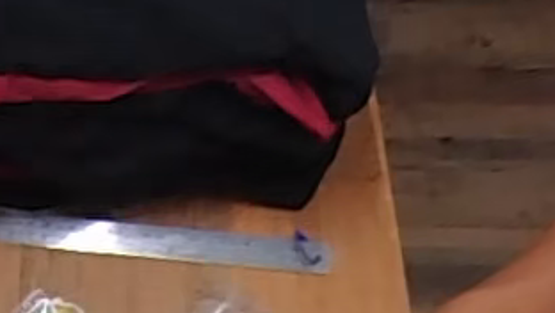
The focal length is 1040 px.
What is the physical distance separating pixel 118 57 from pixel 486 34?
1.450 m

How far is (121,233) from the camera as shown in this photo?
816mm

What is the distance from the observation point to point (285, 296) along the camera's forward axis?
0.811 meters

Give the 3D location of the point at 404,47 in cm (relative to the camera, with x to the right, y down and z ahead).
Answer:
(24.4, -21.0, 201.7)

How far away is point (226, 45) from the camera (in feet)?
2.413

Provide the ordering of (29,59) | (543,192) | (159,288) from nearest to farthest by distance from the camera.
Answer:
(29,59)
(159,288)
(543,192)

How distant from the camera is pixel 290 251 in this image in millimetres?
831

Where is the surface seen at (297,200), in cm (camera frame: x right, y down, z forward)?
(1.7, 3.6, 86.3)

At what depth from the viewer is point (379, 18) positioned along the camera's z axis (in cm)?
202.7

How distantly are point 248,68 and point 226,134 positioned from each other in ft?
0.179

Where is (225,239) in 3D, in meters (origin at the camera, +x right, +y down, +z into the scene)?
(-0.042, 0.066, 0.824)

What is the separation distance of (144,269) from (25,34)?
205 millimetres

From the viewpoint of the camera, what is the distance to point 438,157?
185.6 centimetres

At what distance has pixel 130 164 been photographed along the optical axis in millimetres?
767

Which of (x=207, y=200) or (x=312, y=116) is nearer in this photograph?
(x=312, y=116)

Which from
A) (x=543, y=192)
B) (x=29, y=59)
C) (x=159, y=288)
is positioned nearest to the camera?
(x=29, y=59)

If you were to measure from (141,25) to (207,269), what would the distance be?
201 mm

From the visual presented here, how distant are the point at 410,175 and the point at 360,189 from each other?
96.7cm

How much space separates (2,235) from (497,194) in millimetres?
1191

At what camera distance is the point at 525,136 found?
1.920m

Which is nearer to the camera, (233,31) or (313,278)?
(233,31)

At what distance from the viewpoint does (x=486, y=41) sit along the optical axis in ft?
6.755

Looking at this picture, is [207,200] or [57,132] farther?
[207,200]
